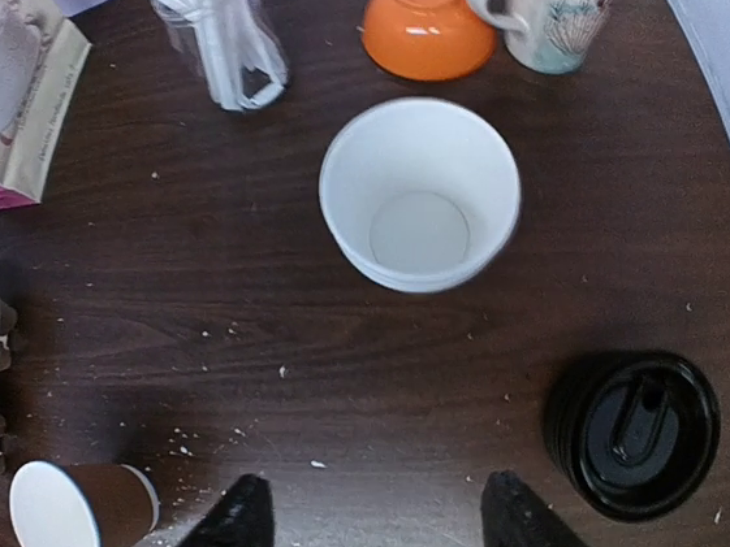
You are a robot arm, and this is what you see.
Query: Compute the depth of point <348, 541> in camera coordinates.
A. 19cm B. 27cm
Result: B
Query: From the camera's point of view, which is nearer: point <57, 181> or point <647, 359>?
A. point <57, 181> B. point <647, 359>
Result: B
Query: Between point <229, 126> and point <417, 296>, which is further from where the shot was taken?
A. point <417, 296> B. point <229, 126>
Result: B
